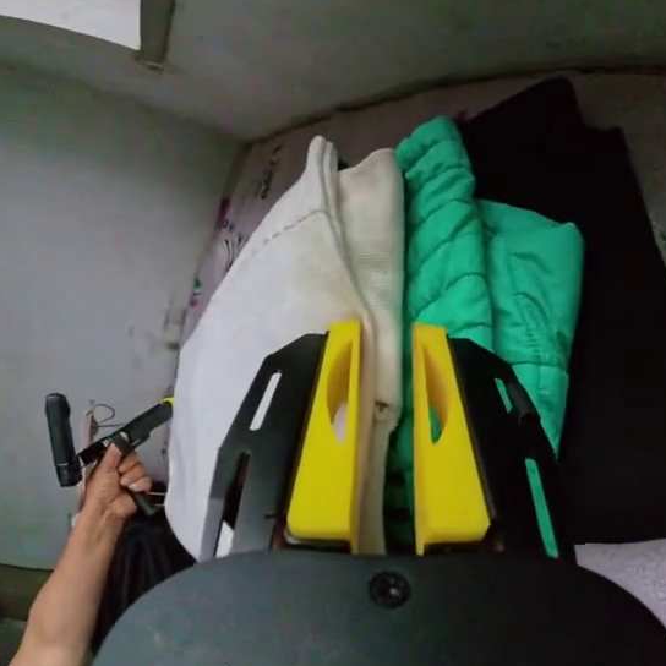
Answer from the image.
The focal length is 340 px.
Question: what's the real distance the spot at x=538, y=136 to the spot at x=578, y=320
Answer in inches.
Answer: 5.6 inches

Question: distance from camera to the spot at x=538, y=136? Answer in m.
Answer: 0.189 meters

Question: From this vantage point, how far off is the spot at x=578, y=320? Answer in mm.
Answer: 148 millimeters

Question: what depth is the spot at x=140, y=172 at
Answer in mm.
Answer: 869 millimeters

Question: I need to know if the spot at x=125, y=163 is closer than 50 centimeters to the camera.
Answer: nope

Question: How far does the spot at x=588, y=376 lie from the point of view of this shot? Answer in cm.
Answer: 14.0 centimeters

